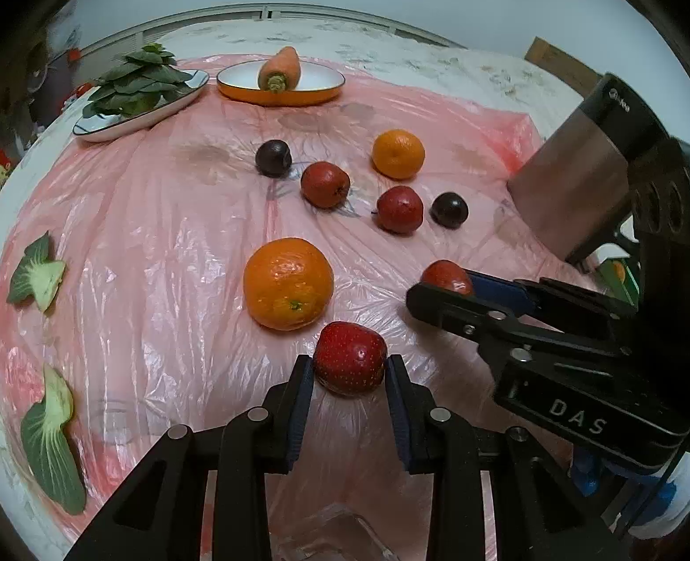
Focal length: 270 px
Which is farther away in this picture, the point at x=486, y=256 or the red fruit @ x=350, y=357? The point at x=486, y=256.
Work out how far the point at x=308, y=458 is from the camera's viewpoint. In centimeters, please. About 10.0 cm.
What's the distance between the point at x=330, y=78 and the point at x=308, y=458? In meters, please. About 0.409 m.
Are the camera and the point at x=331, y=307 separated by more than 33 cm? No.
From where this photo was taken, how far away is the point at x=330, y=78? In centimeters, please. About 29.9 cm.
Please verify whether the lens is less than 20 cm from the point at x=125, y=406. Yes.
